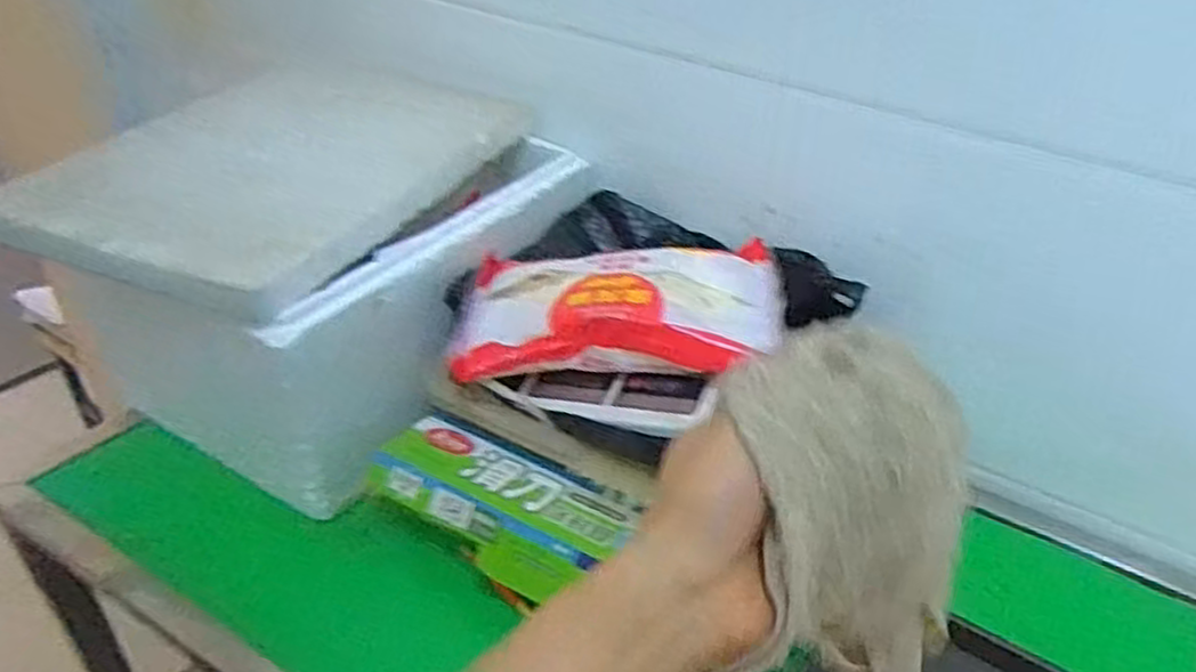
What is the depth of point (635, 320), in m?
0.66
